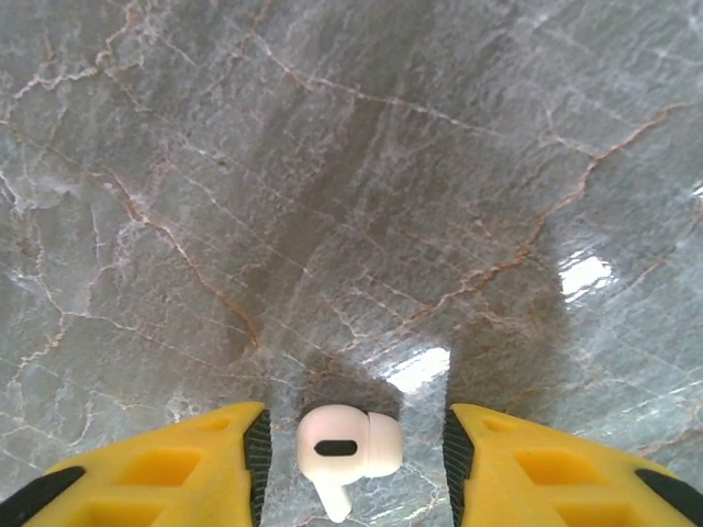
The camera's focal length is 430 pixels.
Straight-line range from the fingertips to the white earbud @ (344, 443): 1.2cm.
